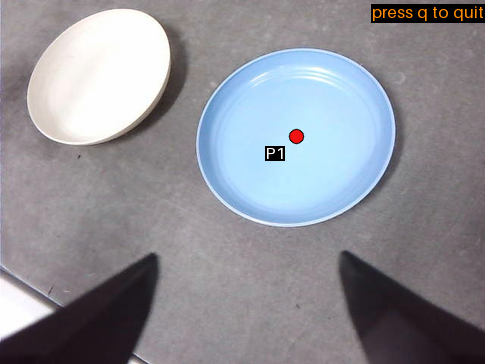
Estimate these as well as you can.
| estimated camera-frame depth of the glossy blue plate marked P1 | 14.6 inches. |
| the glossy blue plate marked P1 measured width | 7.8 inches. |
